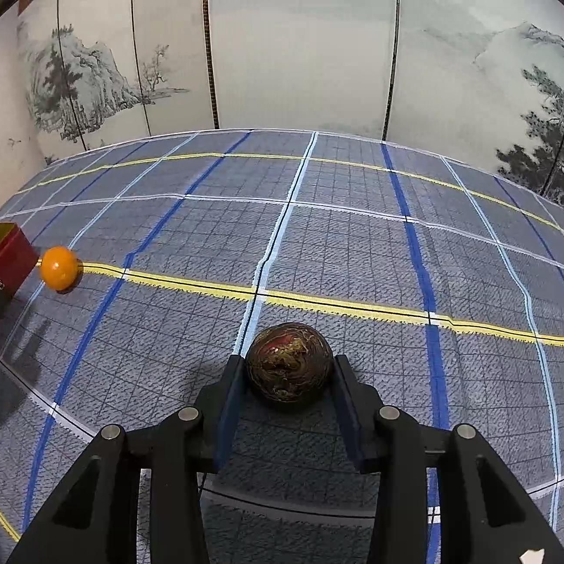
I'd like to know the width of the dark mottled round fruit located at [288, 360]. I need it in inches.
1.4
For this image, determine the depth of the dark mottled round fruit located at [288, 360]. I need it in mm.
103
